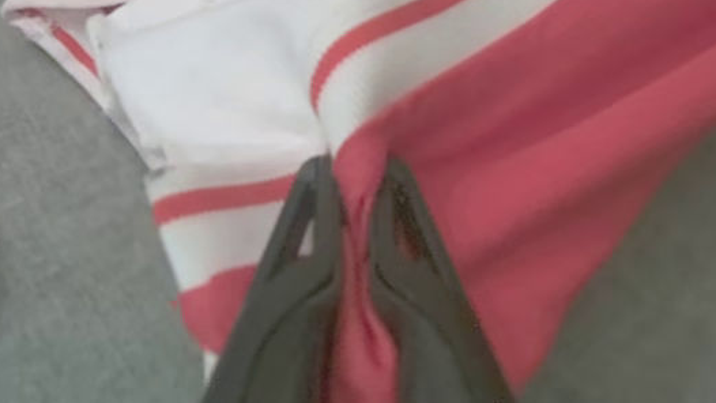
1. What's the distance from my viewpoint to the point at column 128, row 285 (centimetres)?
14.5 centimetres
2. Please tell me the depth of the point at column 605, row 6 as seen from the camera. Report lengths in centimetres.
13.4 centimetres
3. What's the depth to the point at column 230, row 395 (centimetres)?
6.7 centimetres
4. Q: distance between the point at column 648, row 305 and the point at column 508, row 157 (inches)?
2.0 inches
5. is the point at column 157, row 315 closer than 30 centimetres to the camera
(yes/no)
Yes
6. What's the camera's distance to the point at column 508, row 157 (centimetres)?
12.6 centimetres
